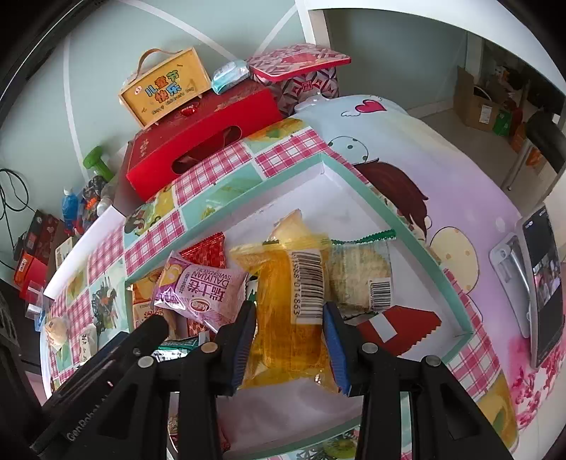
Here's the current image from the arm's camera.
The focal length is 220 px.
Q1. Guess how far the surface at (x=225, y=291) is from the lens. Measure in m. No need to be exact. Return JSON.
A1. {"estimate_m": 0.17}

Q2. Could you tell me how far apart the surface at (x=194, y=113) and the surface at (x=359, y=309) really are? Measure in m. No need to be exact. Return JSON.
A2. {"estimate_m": 0.47}

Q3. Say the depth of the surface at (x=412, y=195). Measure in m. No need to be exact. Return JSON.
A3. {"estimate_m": 0.20}

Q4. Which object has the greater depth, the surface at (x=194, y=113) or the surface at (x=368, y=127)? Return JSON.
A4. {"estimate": "surface at (x=194, y=113)"}

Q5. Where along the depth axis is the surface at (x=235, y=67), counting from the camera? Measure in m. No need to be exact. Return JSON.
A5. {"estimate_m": 0.35}

